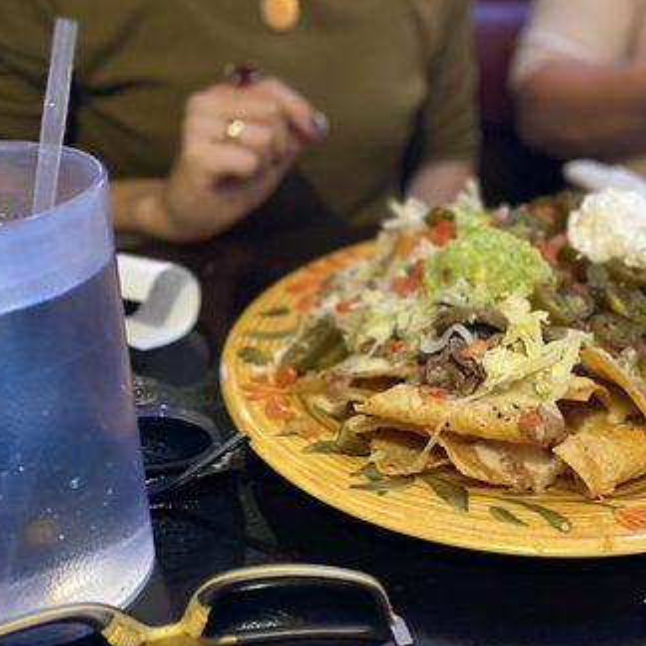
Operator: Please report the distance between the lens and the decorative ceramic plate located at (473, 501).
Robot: Estimated at 58.9 centimetres.
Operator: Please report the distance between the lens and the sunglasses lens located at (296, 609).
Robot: Estimated at 55.8 centimetres.
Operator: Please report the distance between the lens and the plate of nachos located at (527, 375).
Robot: Estimated at 62.6 centimetres.
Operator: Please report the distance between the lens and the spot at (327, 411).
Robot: Estimated at 65.7 centimetres.
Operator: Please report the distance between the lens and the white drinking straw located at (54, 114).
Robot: Estimated at 51.0 centimetres.
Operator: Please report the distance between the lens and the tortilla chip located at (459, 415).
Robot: Estimated at 61.0 centimetres.
